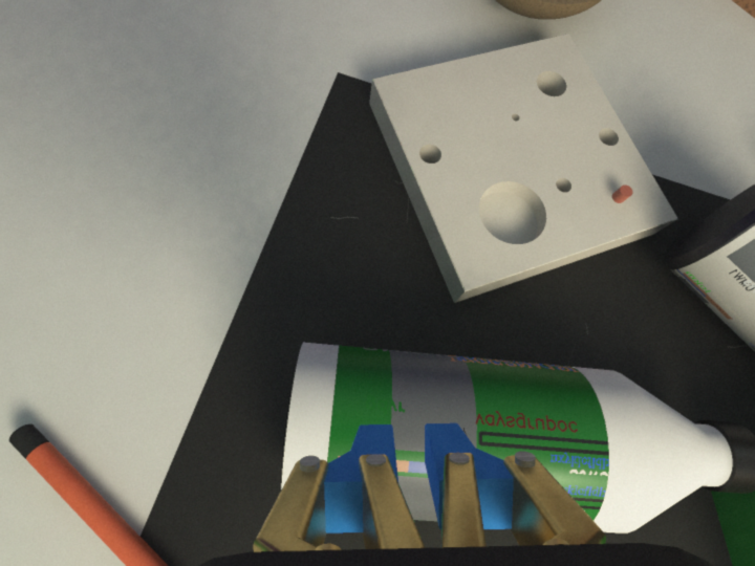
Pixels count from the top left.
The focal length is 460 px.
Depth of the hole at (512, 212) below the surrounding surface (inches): 0.5
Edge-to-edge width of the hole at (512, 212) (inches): 1.5
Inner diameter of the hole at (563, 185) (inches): 0.4
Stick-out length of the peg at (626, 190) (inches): 0.3
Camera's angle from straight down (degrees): 19
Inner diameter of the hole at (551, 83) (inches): 0.7
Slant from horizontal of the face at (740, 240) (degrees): 53
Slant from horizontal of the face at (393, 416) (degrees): 8
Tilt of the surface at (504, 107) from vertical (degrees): 90
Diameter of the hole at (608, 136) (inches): 0.5
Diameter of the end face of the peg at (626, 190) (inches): 0.3
